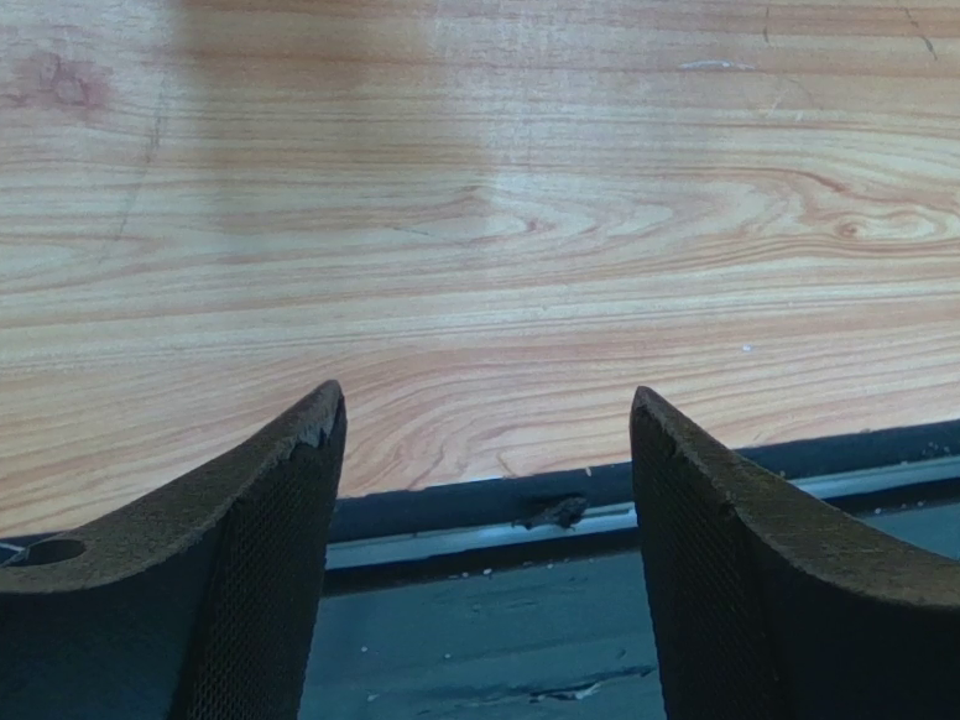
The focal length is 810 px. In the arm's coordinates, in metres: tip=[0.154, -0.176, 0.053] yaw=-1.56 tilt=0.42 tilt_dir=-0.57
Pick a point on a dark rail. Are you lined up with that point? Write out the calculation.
Dark rail: at (876, 480)
Spot straight below the gripper: (438, 279)
Gap right in the image ≈ 0.154 m
Gap up in the image ≈ -0.103 m
Image right, in the arm's axes = (cos(yaw), sin(yaw)) = (cos(-1.56), sin(-1.56)) = (0.011, -1.000)
Image up, in the arm's axes = (-sin(yaw), cos(yaw)) = (1.000, 0.011)
Move = gap right × image right + gap up × image up = 0.154 × (0.011, -1.000) + (-0.103) × (1.000, 0.011) = (-0.101, -0.155) m
Target = tip + move = (0.154, -0.176) + (-0.101, -0.155) = (0.053, -0.331) m
Length of the move = √((-0.101)² + (-0.155)²) = 0.185 m
Lined up (within 0.02 m)? 0.185 ≥ 0.02, so no
